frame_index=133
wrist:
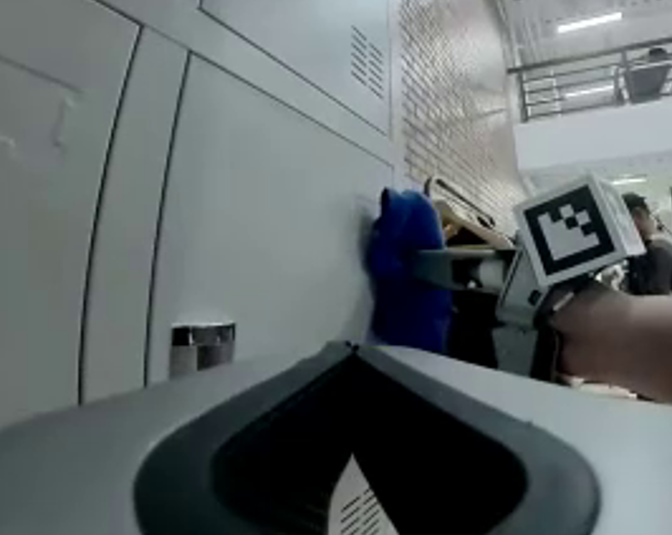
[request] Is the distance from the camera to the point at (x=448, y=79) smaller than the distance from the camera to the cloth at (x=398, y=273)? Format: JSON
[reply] {"result": false}
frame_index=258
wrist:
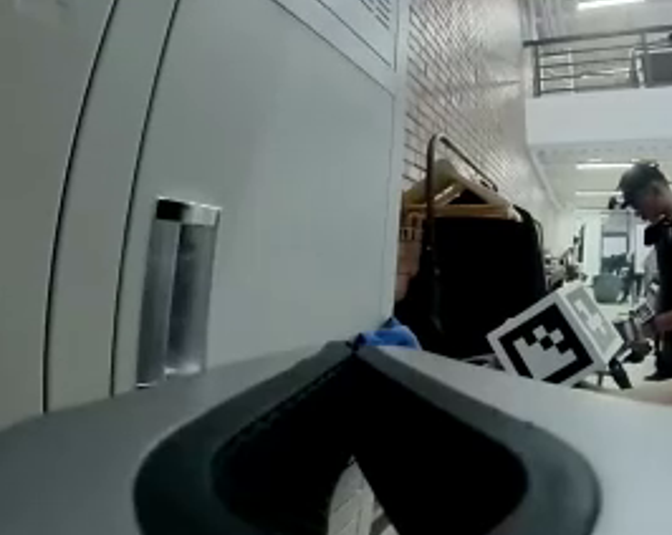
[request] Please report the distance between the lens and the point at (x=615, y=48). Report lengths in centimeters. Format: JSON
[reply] {"result_cm": 351.2}
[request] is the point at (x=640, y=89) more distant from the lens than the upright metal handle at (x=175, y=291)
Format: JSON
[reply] {"result": true}
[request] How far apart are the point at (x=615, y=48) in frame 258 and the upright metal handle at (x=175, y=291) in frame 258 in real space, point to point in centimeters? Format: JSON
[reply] {"result_cm": 550.9}
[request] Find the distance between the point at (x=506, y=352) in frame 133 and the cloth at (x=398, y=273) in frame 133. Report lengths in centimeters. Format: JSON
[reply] {"result_cm": 11.8}
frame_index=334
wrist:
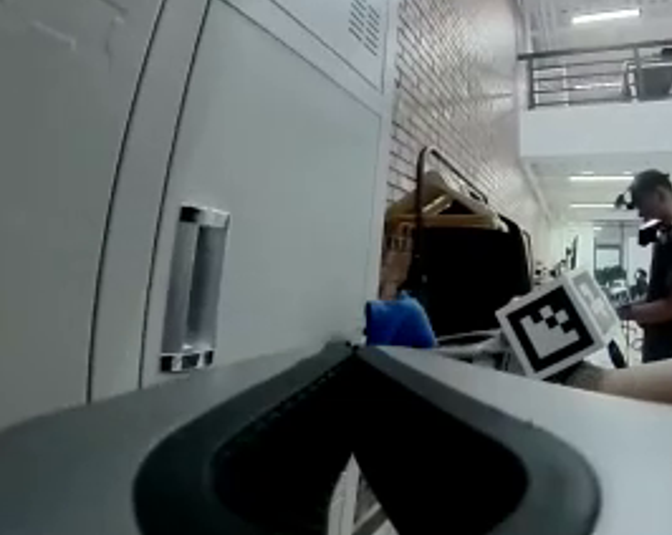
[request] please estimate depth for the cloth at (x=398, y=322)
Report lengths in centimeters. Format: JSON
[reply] {"result_cm": 37.2}
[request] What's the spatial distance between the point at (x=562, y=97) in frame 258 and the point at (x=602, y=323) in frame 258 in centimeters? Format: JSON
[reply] {"result_cm": 471.9}
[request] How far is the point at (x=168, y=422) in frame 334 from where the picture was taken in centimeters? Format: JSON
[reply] {"result_cm": 7.7}
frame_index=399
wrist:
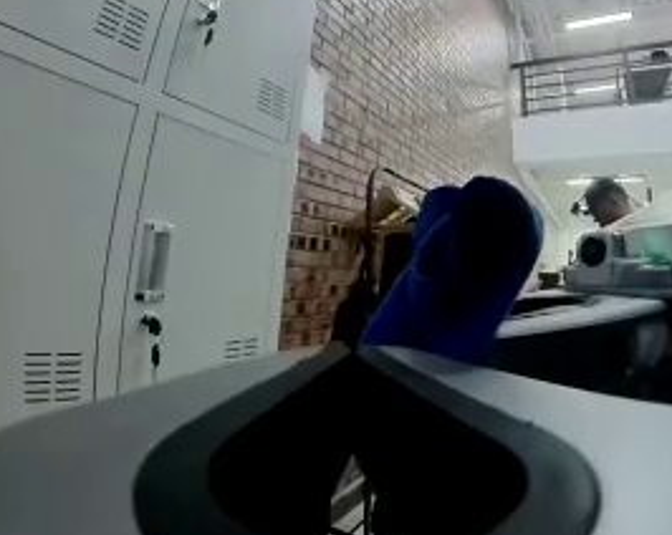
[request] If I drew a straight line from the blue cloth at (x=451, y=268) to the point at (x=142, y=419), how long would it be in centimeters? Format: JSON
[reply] {"result_cm": 8.9}
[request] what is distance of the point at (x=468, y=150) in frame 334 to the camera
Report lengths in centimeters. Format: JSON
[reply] {"result_cm": 230.8}
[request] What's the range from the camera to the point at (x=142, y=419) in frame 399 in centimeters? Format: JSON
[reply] {"result_cm": 7.7}
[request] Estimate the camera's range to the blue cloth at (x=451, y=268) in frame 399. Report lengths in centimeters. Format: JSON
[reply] {"result_cm": 11.4}
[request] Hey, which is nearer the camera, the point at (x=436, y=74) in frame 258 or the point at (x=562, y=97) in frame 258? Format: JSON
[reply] {"result": "point at (x=436, y=74) in frame 258"}
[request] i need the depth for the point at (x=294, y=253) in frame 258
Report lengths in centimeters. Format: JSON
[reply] {"result_cm": 27.1}
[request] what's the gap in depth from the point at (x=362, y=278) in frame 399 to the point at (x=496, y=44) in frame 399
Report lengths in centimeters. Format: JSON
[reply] {"result_cm": 260.1}
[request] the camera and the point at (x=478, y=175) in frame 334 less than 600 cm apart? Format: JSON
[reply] {"result": true}
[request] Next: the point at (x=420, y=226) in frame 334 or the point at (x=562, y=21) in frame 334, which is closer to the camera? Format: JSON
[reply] {"result": "point at (x=420, y=226) in frame 334"}
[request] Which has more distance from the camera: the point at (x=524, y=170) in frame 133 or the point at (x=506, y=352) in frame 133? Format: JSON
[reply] {"result": "point at (x=524, y=170) in frame 133"}
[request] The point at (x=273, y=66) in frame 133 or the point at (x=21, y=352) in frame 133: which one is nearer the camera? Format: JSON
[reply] {"result": "point at (x=21, y=352) in frame 133"}
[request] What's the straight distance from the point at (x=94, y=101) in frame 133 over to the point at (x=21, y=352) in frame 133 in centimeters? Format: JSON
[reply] {"result_cm": 10.9}
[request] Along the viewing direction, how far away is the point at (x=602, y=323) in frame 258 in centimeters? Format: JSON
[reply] {"result_cm": 27.0}
